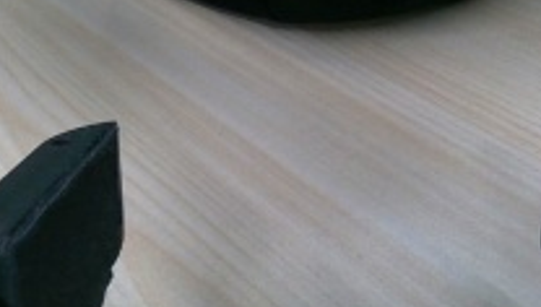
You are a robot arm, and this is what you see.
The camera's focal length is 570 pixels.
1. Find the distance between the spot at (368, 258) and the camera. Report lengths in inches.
5.0 in
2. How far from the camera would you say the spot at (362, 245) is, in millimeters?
128 mm
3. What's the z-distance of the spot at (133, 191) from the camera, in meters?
0.147 m
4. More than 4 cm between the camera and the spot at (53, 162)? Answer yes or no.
Yes
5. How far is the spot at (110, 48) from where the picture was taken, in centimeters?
17.9 cm
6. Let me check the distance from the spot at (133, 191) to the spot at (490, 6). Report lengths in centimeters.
11.3 cm
